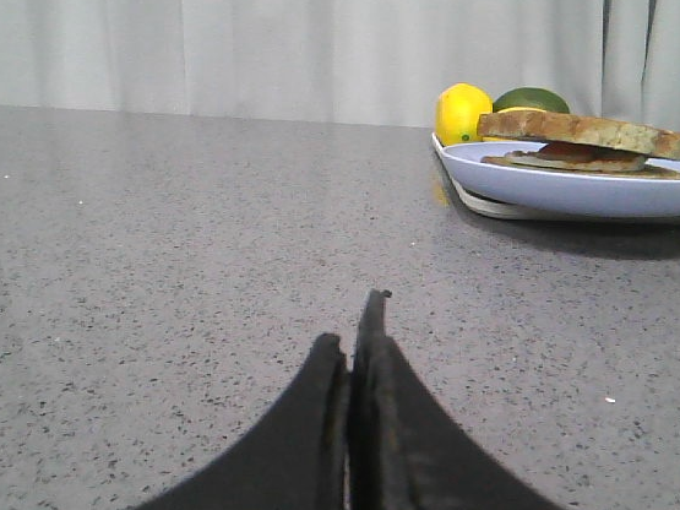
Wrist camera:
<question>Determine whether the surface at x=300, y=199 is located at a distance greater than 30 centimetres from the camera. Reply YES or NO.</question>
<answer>YES</answer>
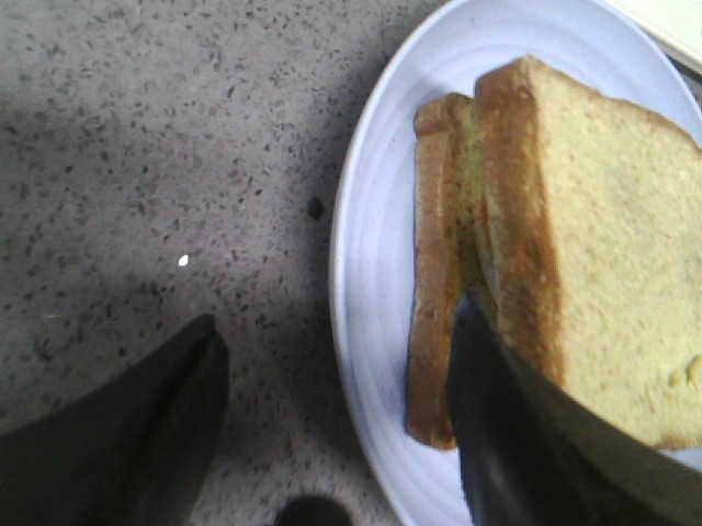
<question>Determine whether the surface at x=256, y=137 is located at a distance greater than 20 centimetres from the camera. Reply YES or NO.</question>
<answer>NO</answer>
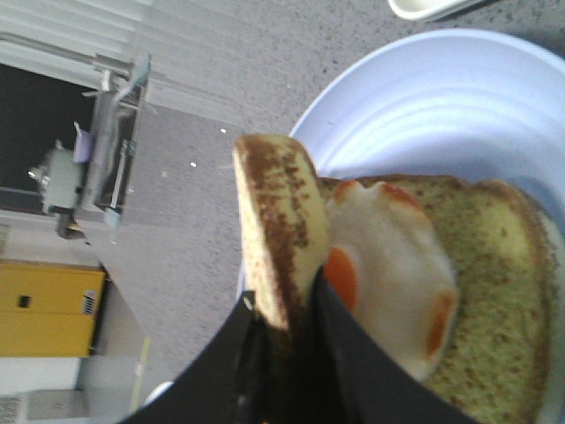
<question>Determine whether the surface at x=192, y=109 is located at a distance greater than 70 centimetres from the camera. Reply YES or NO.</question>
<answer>NO</answer>
